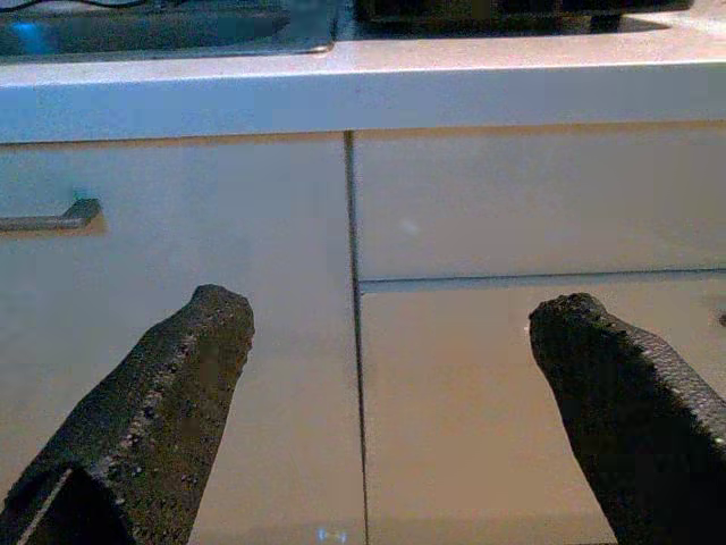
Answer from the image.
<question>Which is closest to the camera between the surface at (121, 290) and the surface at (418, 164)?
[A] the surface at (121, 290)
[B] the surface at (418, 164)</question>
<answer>[B] the surface at (418, 164)</answer>
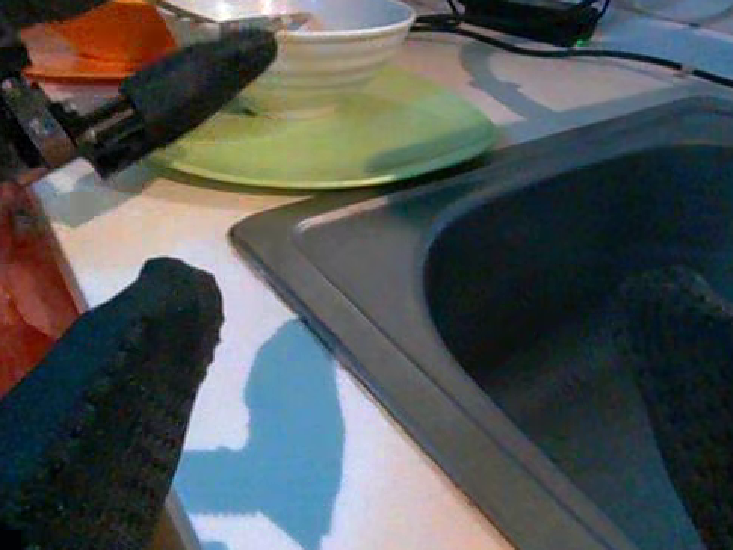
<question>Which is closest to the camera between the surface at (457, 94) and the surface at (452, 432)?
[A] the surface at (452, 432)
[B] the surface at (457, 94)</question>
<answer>[A] the surface at (452, 432)</answer>
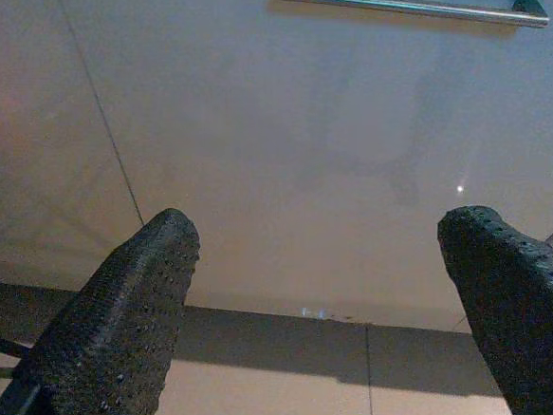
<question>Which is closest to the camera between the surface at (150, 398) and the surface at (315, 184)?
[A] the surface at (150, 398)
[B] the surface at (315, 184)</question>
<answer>[A] the surface at (150, 398)</answer>
